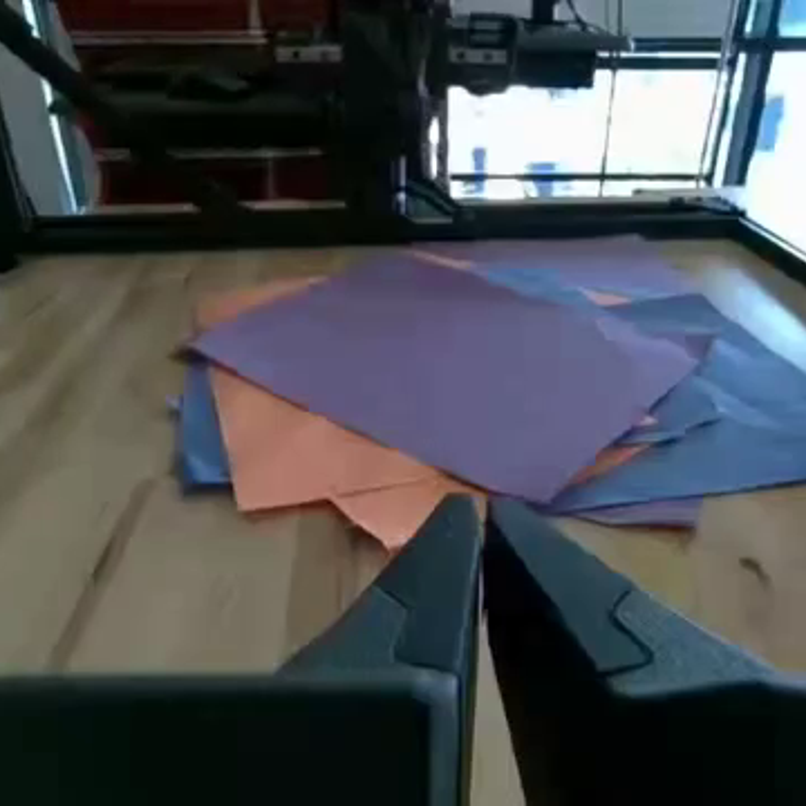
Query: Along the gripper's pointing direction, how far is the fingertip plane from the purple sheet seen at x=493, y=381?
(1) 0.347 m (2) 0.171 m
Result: 1
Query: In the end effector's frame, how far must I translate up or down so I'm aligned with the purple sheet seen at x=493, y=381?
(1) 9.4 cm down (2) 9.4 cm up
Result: 1
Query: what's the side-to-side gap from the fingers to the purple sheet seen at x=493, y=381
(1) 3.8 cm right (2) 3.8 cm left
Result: 1
